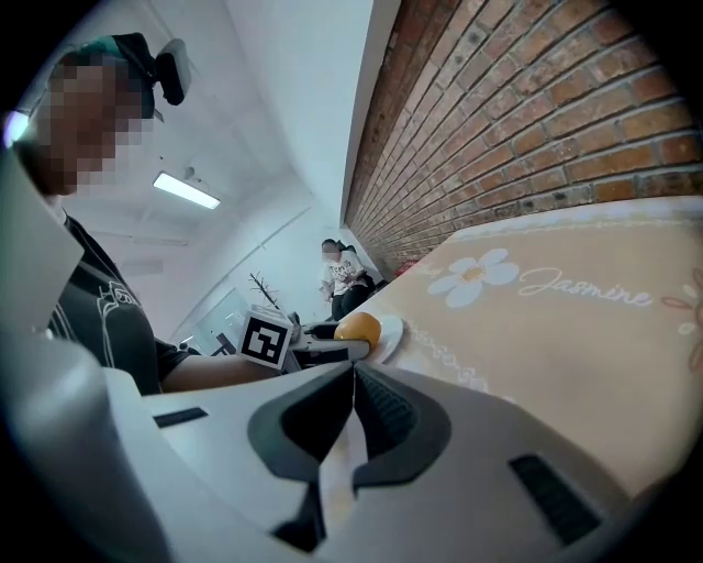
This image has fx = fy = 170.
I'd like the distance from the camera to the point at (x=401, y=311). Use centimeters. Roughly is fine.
35 cm
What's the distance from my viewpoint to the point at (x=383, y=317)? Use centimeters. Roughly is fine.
36 cm
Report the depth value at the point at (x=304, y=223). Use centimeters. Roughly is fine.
319 cm
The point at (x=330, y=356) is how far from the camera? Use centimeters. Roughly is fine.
22 cm
